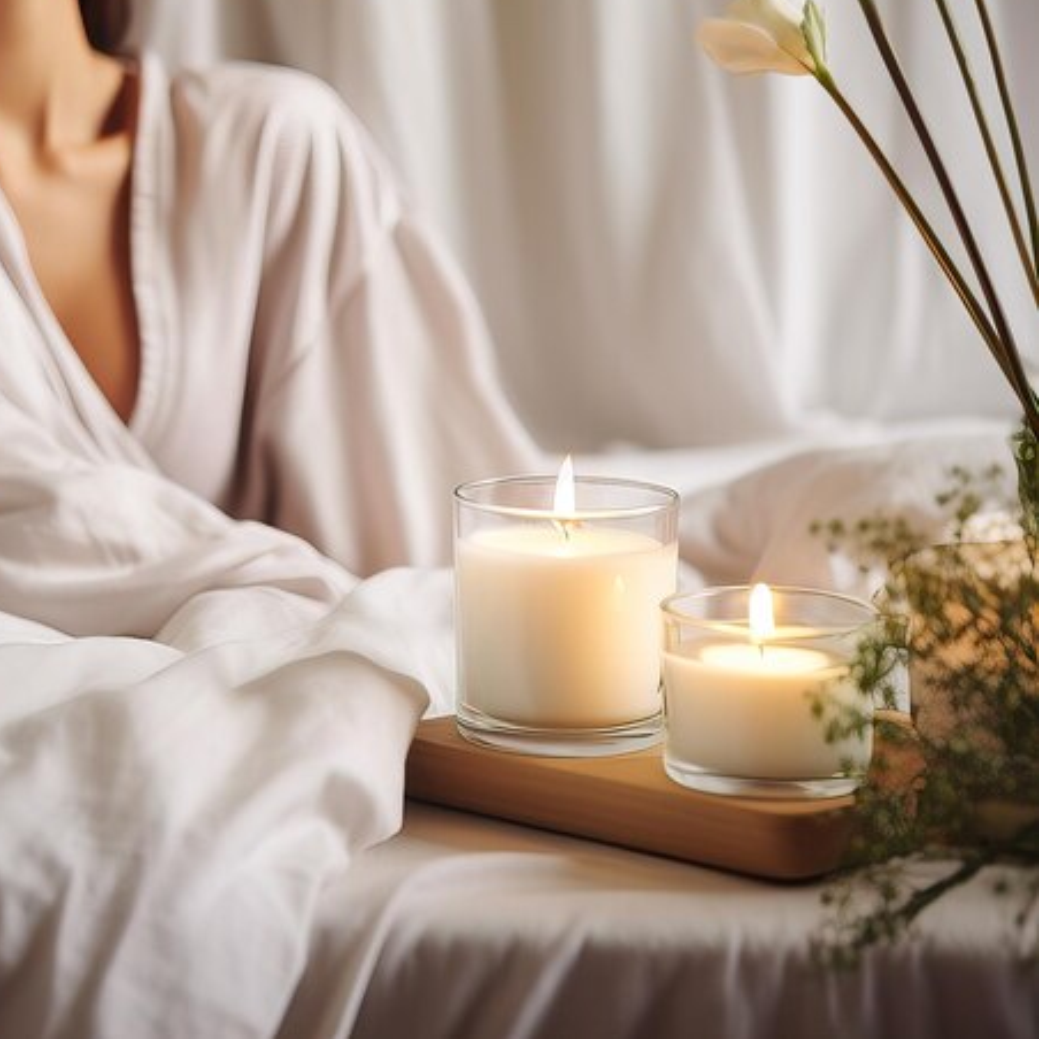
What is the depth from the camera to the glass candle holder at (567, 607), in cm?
90.3
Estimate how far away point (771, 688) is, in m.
0.829
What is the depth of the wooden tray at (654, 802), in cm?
85.8
